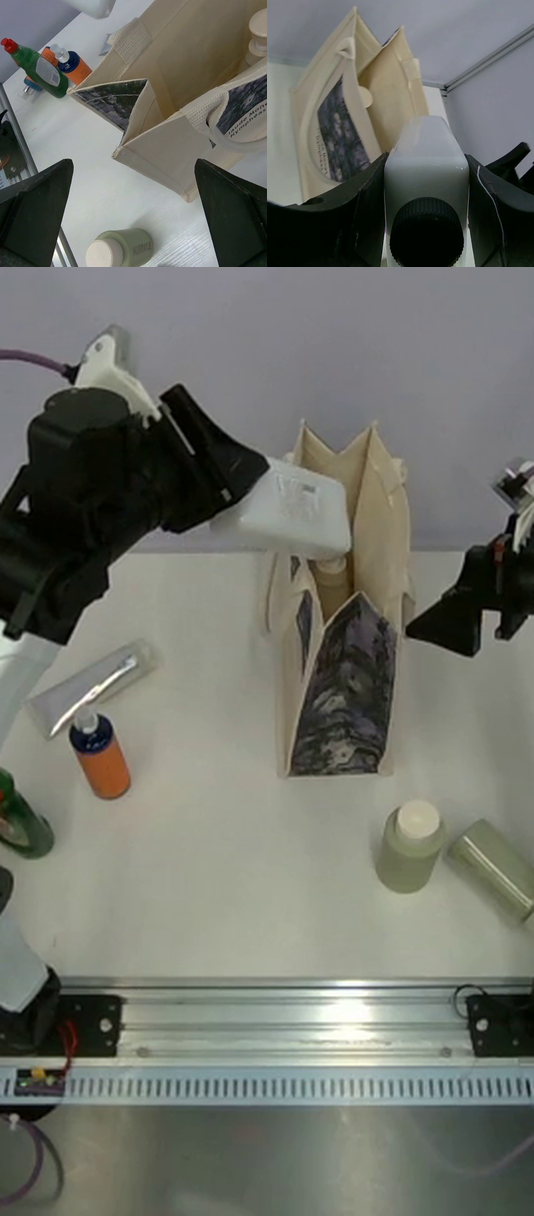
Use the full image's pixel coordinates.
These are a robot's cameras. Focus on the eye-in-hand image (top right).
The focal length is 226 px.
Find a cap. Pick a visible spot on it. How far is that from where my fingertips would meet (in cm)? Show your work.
Where the fingertips would meet: at (428, 159), depth ≈ 14.9 cm
Cap: at (426, 235), depth ≈ 9.6 cm
Ahead = object depth − fingertip depth = 9.6 − 14.9 = -5.3 cm
Right of the fingertips ≈ 0.0 cm
Down from the fingertips ≈ 2.6 cm
Distance = √(ahead² + right² + down²) = √((-5.3)² + 0.0² + 2.6²) = 5.9 cm
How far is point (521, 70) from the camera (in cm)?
77.7
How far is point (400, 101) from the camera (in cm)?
44.7
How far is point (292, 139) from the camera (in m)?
0.521
